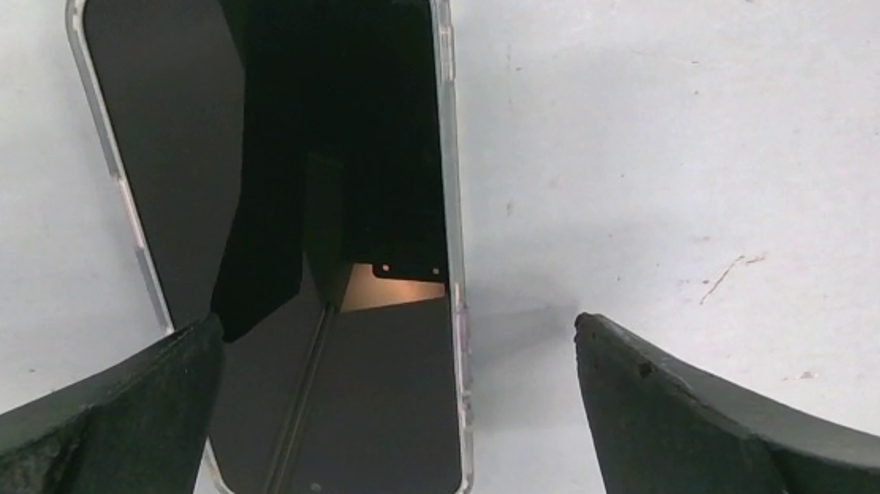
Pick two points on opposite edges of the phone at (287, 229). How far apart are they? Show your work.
Actual span ≈ 7.6 cm
Opposite edges: (136, 242), (458, 216)
Span in pixels = √((458 - 136)² + (242 - 216)²) = 323 px
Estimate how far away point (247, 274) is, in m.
0.147
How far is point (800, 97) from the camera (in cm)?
12.5
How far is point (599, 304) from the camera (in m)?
0.153
